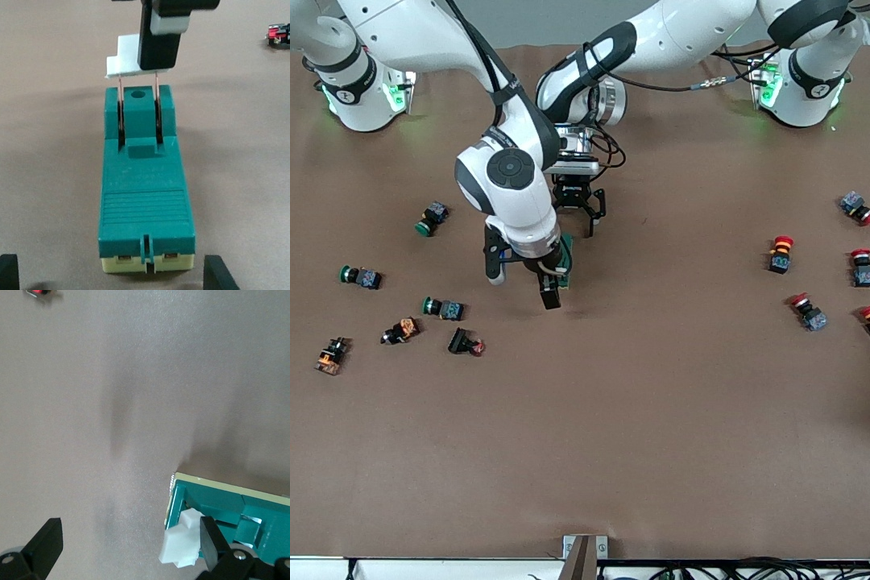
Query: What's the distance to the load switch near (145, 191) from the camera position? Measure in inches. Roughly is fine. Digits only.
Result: 6
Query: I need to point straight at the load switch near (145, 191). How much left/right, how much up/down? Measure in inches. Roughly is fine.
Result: right 1, up 2
